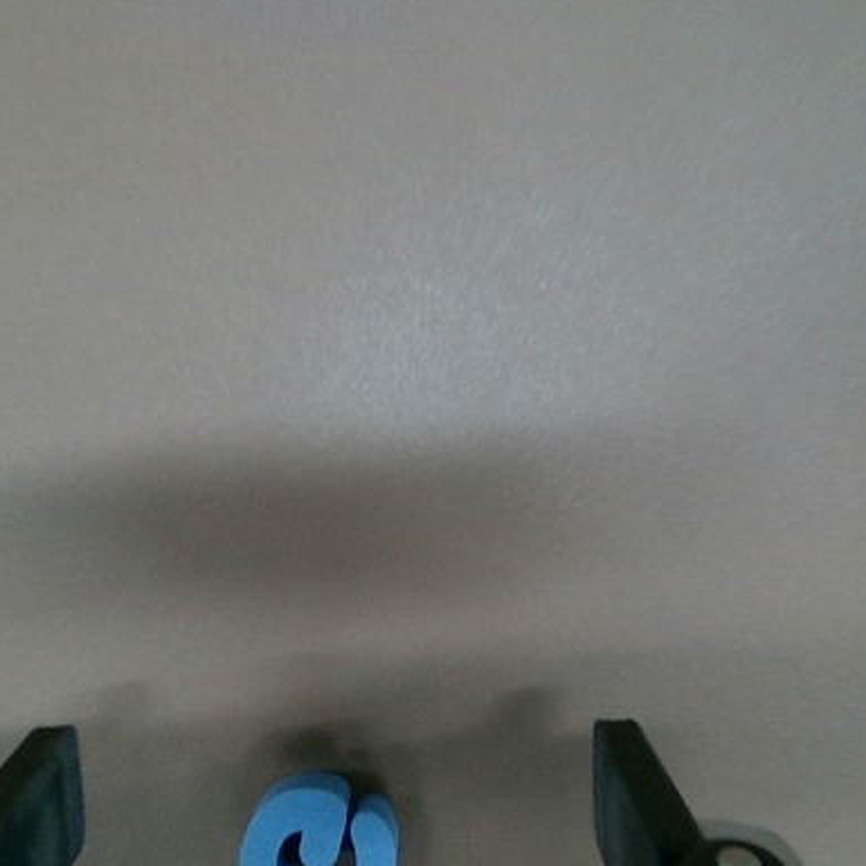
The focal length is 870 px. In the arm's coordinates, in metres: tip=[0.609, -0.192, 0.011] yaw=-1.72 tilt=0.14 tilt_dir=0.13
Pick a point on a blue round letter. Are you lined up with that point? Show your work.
Blue round letter: pixel (318, 858)
Going straight down, the gripper lands at: (345, 714)
Gap right in the image ≈ -0.005 m
Gap up in the image ≈ -0.022 m
Image right, in the arm's axes = (cos(yaw), sin(yaw)) = (cos(-1.72), sin(-1.72)) = (-0.149, -0.989)
Image up, in the arm's axes = (-sin(yaw), cos(yaw)) = (0.989, -0.149)
Move = gap right · image right + gap up · image up = -0.005 · (-0.149, -0.989) + (-0.022) · (0.989, -0.149) = (-0.021, 0.008) m
New position = tip + move = (0.609, -0.192) + (-0.021, 0.008) = (0.588, -0.184) m
Distance to move = √((-0.021)² + 0.008²) = 0.022 m
Lined up (within 0.02 m)? 0.022 ≥ 0.02, so no
